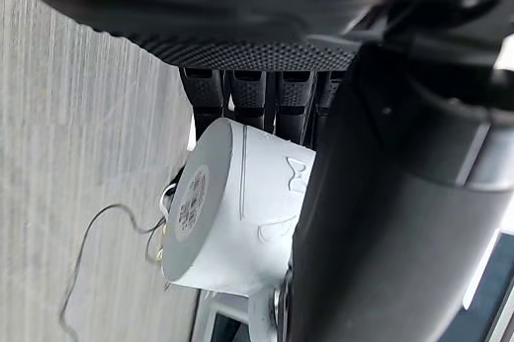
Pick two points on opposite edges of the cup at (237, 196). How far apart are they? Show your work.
True size ≈ 6.3 cm
Opposite edges: (214, 290), (255, 128)
Size in the image = sqrt((255 - 214)^2 + (290 - 128)^2) = 167 px
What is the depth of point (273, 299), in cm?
10.4
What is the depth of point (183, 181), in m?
0.13
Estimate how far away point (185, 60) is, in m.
0.10
